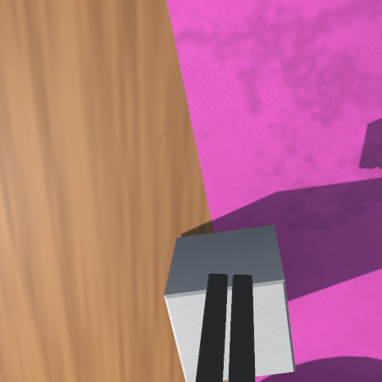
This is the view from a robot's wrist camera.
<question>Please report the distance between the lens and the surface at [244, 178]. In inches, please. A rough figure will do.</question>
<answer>Somewhere near 5 in.</answer>
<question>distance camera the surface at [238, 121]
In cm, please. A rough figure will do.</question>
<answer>The surface at [238, 121] sits about 12 cm away.</answer>
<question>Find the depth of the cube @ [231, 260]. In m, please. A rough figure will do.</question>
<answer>It's roughly 0.12 m from the lens.</answer>
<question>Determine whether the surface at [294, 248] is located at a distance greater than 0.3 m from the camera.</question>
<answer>No</answer>
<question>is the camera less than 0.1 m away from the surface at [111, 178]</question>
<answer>No</answer>
